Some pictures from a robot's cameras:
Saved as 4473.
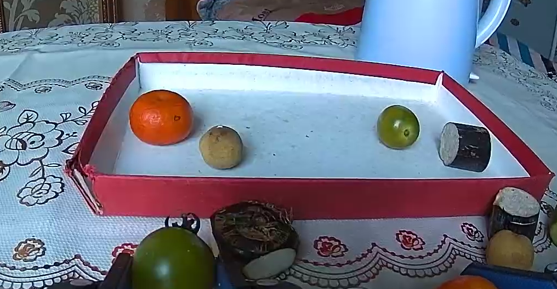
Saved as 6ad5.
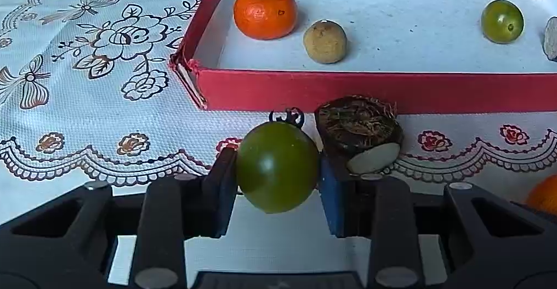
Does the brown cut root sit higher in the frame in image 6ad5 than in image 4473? Yes
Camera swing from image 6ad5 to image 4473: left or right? Right
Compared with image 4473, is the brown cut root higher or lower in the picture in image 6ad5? Higher
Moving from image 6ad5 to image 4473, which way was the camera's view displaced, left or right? Right
